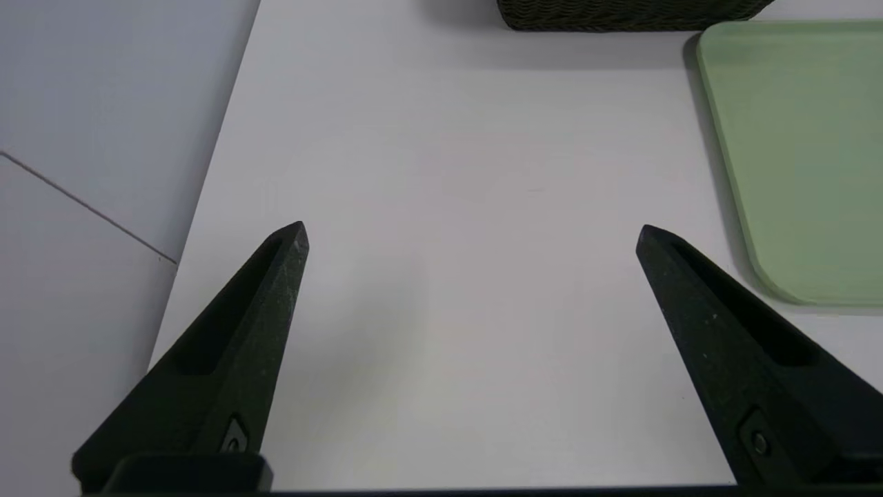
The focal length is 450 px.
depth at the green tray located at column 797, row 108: 368 millimetres
